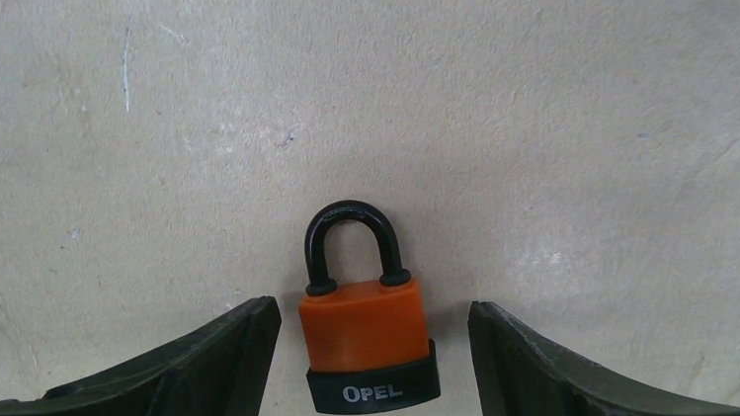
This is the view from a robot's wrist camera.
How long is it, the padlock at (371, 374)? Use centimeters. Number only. 7.3
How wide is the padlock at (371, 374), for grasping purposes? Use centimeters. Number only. 4.1
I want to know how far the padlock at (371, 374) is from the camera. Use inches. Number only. 5.6
